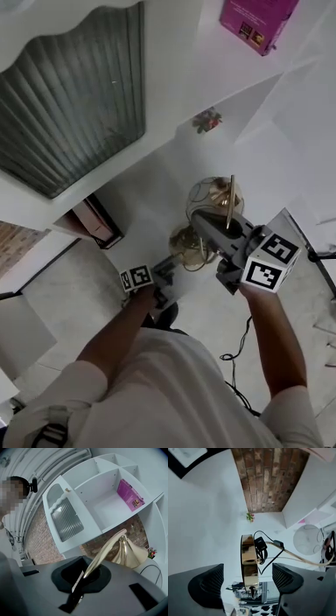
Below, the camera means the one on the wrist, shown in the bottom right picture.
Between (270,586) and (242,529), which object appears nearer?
(242,529)

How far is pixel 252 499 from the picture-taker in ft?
1.911

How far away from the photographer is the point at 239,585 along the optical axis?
0.888 metres

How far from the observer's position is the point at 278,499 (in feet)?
1.898

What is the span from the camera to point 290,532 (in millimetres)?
945

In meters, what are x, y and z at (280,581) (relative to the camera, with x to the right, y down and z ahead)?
(0.039, 0.066, 0.059)

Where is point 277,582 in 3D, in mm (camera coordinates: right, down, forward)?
(39, 76, 65)

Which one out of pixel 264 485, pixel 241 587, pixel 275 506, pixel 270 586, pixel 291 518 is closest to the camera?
pixel 264 485

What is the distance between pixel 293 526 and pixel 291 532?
0.416 meters

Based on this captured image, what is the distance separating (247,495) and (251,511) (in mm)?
271

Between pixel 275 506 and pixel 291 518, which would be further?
pixel 275 506

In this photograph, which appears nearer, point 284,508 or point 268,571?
point 284,508

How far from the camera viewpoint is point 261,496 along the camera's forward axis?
1.779 feet

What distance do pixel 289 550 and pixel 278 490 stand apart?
936 millimetres

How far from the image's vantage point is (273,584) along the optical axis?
1048 mm

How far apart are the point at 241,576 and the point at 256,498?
125.8 centimetres

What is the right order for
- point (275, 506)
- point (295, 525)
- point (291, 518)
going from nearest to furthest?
point (291, 518), point (295, 525), point (275, 506)

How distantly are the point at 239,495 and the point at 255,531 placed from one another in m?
0.374

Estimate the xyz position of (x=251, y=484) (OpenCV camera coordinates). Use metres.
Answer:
(-0.004, -0.392, 0.409)

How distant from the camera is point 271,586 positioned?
1.037m

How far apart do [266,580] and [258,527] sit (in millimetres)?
983

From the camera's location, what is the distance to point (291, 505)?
1.549 ft

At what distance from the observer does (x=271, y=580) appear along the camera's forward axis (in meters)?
0.846
